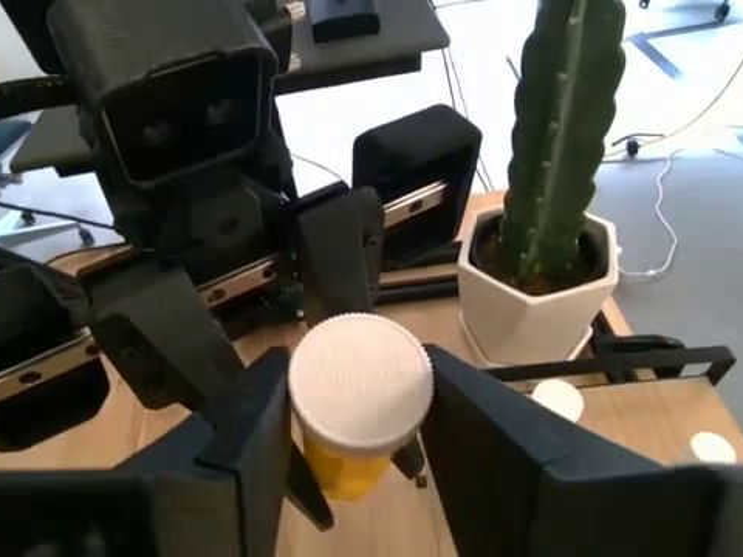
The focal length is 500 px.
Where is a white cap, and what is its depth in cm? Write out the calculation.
Location: (359, 362)
Edge pixels: (360, 314), (360, 455)
Size in pixels = 455 - 314 = 141 px
Actual size ≈ 2.6 cm
Distance = focal length * actual size / size in pixels = 500 * 2.6 / 141 = 9.2 cm
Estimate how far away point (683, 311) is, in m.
1.484
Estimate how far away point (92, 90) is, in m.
0.112
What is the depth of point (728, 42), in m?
2.424
